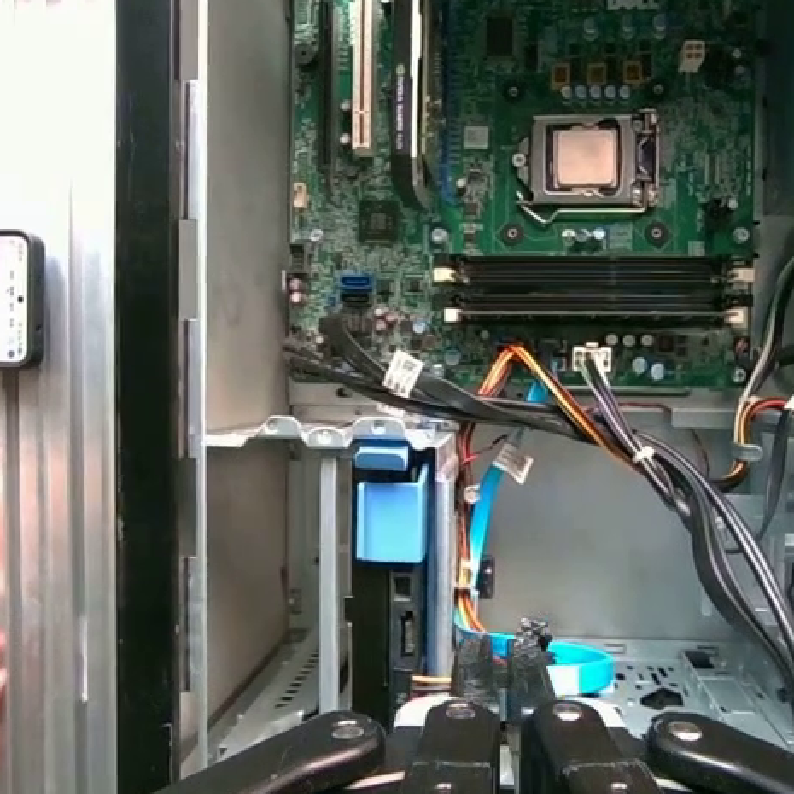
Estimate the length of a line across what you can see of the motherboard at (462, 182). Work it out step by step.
Physical size ~ 24.2 cm
Edges: (293, 179), (752, 189)
Apparent size = sqrt((752 - 293)**2 + (189 - 179)**2) = 459 px
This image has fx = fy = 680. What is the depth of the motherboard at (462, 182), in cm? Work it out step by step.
Depth = focal length * physical size / apparent size = 680 * 24.2 / 459 = 35.9 cm
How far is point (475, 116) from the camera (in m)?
0.36
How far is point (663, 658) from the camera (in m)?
0.36
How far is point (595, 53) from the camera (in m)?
0.35
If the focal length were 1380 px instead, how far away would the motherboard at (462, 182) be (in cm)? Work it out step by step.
Depth = focal length * physical size / apparent size = 1380 * 24.2 / 459 = 72.8 cm
